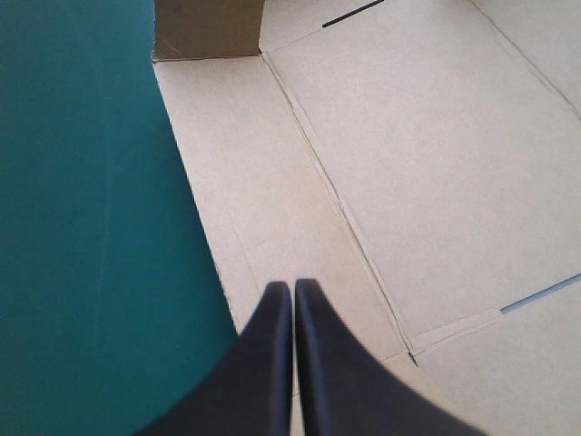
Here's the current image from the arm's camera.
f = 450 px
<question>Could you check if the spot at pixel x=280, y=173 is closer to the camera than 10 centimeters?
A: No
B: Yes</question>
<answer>A</answer>
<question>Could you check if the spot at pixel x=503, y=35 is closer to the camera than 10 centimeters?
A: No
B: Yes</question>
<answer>A</answer>
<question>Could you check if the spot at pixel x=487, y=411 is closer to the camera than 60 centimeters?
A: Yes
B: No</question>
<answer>A</answer>
